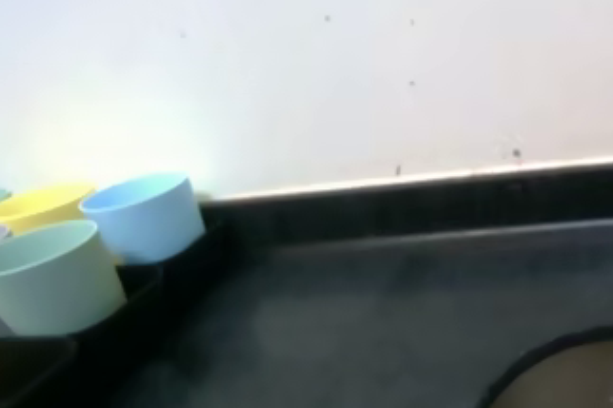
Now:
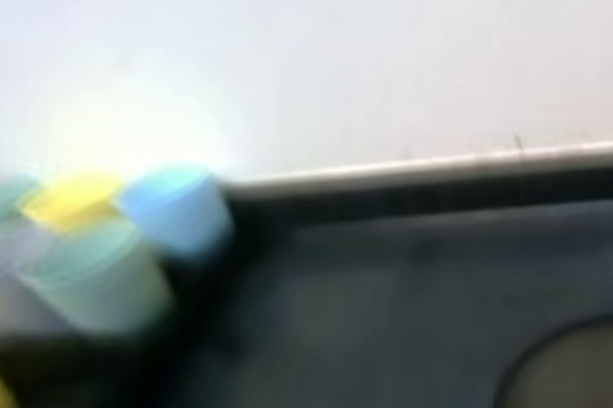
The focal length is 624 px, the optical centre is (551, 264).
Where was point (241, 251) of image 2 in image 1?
[215, 268]
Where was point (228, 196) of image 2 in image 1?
[206, 209]
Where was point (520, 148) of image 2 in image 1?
[518, 162]
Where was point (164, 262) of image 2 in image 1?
[121, 268]
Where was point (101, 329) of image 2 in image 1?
[39, 333]
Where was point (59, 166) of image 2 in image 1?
[33, 178]
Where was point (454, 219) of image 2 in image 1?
[445, 237]
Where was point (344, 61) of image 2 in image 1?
[333, 64]
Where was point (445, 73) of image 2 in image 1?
[438, 76]
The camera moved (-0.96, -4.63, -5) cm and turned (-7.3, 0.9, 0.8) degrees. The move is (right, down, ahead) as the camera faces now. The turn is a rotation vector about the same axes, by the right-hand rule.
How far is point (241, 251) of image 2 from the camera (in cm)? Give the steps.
Same point in image 1: (215, 268)
Lens distortion: small
With the camera's turn undone = (215, 268) rotated by (7.3, -0.9, -0.8) degrees = (199, 193)
Disparity in y = 193 - 251 = -58 px
Pixels from centre = 193 - 264 = -71 px
Depth = (focal length * move down - pixels from centre * move ahead) / disparity = (624 * (-4.63) - (-71) * (-5)) / (-58) = (-2889.12 - 355) / (-58) = -3244.12 / (-58) = 55.9 cm
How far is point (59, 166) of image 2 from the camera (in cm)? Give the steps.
Same point in image 1: (33, 178)
Lens distortion: small
With the camera's turn undone = (33, 178) rotated by (7.3, -0.9, -0.8) degrees = (1, 101)
Disparity in y = 101 - 166 = -65 px
Pixels from centre = 101 - 264 = -163 px
Depth = (focal length * move down - pixels from centre * move ahead) / disparity = (624 * (-4.63) - (-163) * (-5)) / (-65) = (-2889.12 - 815) / (-65) = -3704.12 / (-65) = 57.0 cm
